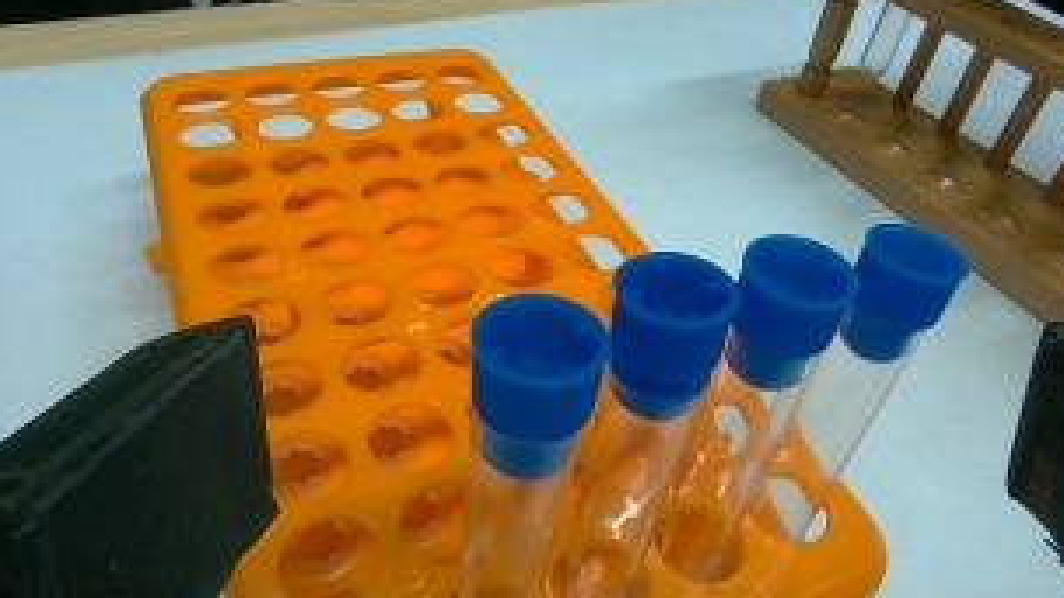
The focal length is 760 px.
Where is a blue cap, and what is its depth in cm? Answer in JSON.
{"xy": [908, 264], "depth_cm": 11.9}
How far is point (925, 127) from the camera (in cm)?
37.3
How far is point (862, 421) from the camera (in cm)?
13.9
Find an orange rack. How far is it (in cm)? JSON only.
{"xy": [379, 201], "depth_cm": 22.8}
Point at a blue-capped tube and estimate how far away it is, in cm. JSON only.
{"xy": [537, 337], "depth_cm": 9.1}
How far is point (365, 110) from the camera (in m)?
0.263
